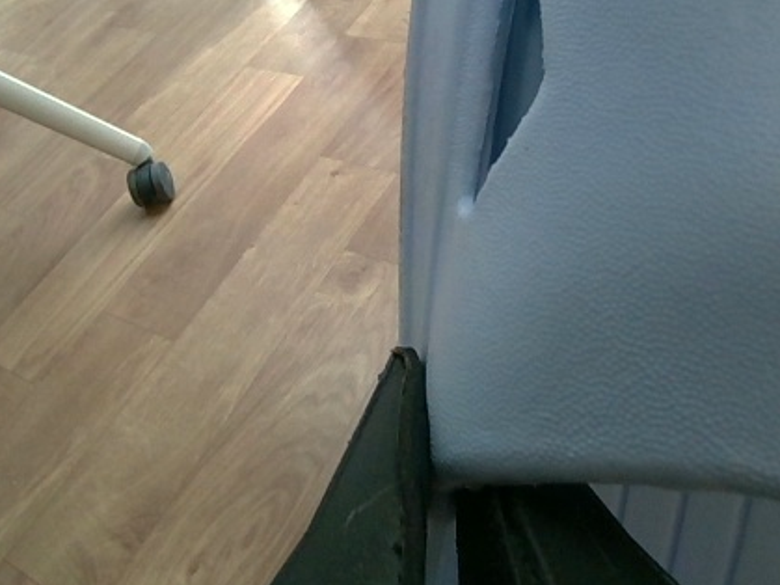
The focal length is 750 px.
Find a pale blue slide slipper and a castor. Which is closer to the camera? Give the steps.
Pale blue slide slipper: at (700, 114), depth ≈ 6.3 cm
Castor: at (151, 183), depth ≈ 94.2 cm
Depths: 6.3 < 94.2
Closer to the camera: pale blue slide slipper
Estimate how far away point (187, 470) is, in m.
0.680
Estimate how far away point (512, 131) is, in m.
0.078
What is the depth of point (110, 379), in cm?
77.4
